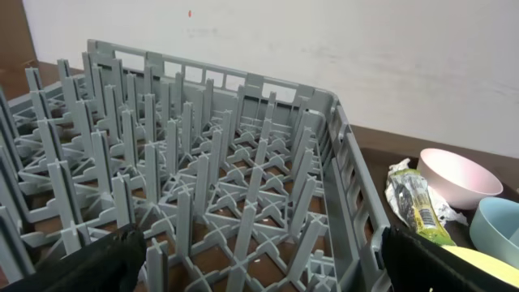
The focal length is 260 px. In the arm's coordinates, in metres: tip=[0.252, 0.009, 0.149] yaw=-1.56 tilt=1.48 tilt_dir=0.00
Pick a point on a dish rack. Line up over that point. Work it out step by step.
Dish rack: at (173, 150)
Where the gripper would land: below the image
Gap right in the image ~ -0.087 m
Gap up in the image ~ 0.208 m
Image right, in the arm's axes = (cos(yaw), sin(yaw)) = (cos(-1.56), sin(-1.56)) = (0.011, -1.000)
Image up, in the arm's axes = (-sin(yaw), cos(yaw)) = (1.000, 0.011)
Move = gap right * image right + gap up * image up = -0.087 * (0.011, -1.000) + 0.208 * (1.000, 0.011) = (0.207, 0.089) m
New position = tip + move = (0.252, 0.009) + (0.207, 0.089) = (0.459, 0.098) m
Distance to move = sqrt(0.207**2 + 0.089**2) = 0.225 m
Lined up before the move (within 0.02 m)? 0.225 >= 0.02, so no
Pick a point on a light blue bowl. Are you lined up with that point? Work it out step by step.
Light blue bowl: at (489, 238)
Where the gripper would land: below the image
Gap right in the image ~ 0.308 m
Gap up in the image ~ 0.151 m
Image right, in the arm's axes = (cos(yaw), sin(yaw)) = (cos(-1.56), sin(-1.56)) = (0.011, -1.000)
Image up, in the arm's axes = (-sin(yaw), cos(yaw)) = (1.000, 0.011)
Move = gap right * image right + gap up * image up = 0.308 * (0.011, -1.000) + 0.151 * (1.000, 0.011) = (0.154, -0.306) m
New position = tip + move = (0.252, 0.009) + (0.154, -0.306) = (0.406, -0.297) m
Distance to move = sqrt(0.154**2 + (-0.306)**2) = 0.343 m
Lined up (within 0.02 m)? 0.343 >= 0.02, so no
